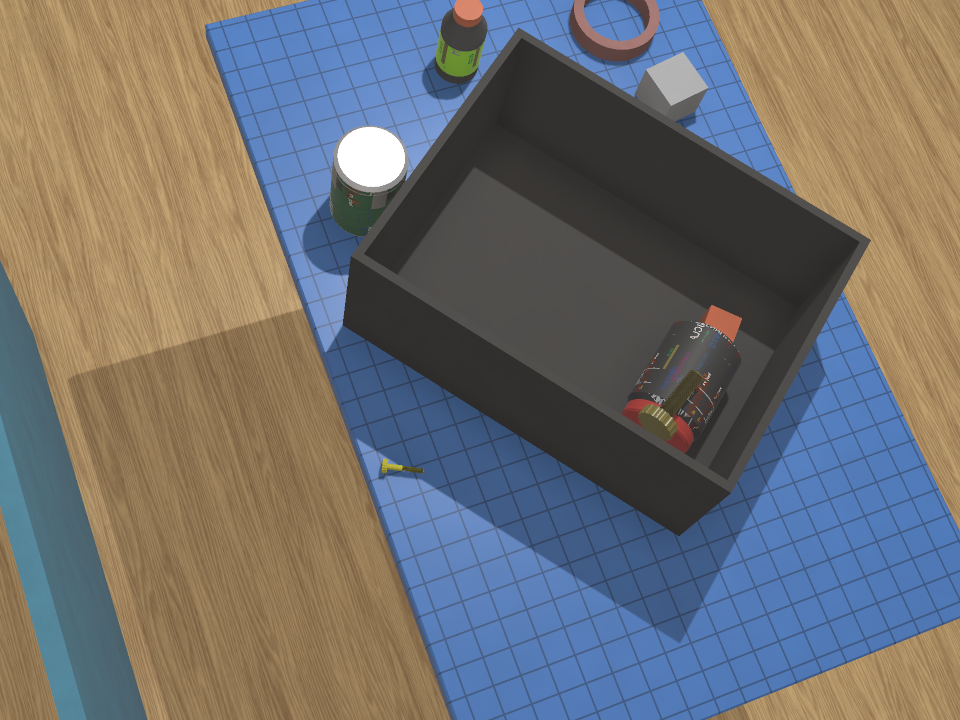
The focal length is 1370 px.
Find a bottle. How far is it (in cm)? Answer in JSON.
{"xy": [461, 42], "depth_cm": 144.4}
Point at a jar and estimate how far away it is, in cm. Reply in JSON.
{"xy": [673, 368], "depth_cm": 134.6}
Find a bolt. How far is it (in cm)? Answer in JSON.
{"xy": [398, 467], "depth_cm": 134.6}
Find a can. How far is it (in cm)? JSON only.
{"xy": [365, 176], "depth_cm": 133.8}
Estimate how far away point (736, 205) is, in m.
1.382
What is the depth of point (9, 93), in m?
2.229
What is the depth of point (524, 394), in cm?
128.7
